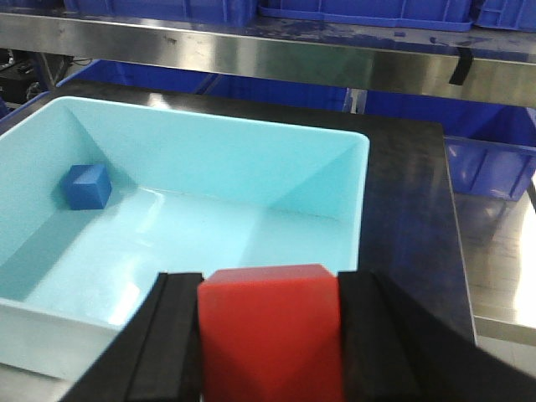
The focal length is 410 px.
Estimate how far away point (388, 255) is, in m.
0.400
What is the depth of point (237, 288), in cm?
9.3
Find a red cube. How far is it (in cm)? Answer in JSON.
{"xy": [270, 331], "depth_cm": 9.4}
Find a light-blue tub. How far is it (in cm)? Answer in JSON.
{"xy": [359, 188], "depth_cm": 31.7}
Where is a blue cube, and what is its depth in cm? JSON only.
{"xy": [88, 186], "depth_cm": 41.8}
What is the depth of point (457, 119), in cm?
130.3
